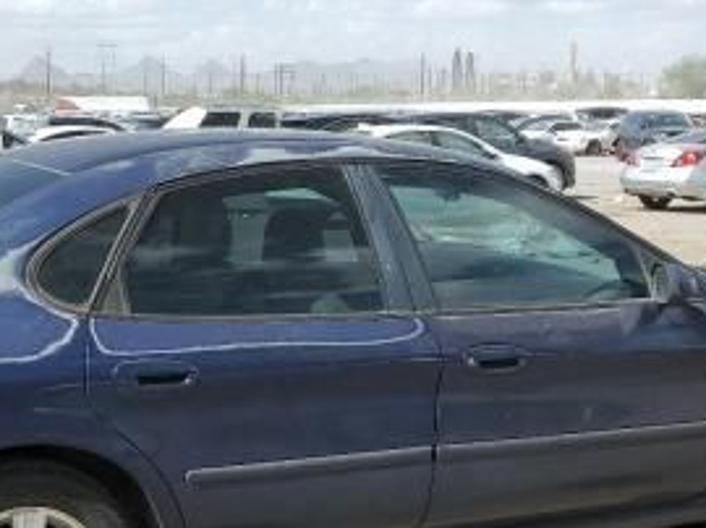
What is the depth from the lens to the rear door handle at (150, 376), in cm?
375.6
